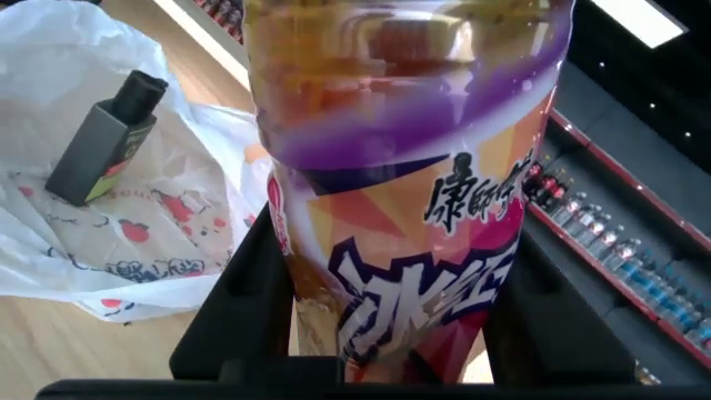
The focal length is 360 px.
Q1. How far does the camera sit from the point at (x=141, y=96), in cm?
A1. 32.3 cm

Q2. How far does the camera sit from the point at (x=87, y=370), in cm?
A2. 24.4 cm

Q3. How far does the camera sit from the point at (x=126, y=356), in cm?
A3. 26.7 cm

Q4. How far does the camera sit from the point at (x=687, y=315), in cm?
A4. 168.4 cm

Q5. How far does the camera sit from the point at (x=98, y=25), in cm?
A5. 33.3 cm

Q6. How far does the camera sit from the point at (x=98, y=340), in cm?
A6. 26.2 cm

